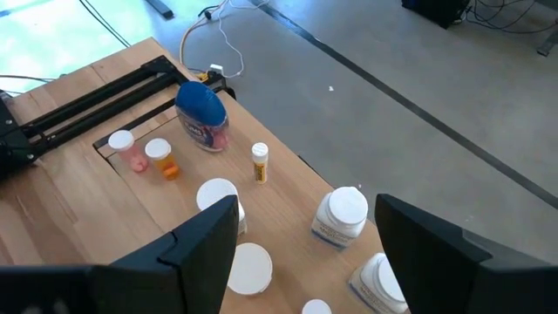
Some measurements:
Along the horizontal axis, does the pinkish bottle at 126,150 sit right of the gripper? Return a boolean.
false

With the thin yellow vial as the reference, is the orange bottle at 161,159 to its left or right in the image?
left

From the camera's view, does the gripper sit left or right of the blue-lidded jar?
right

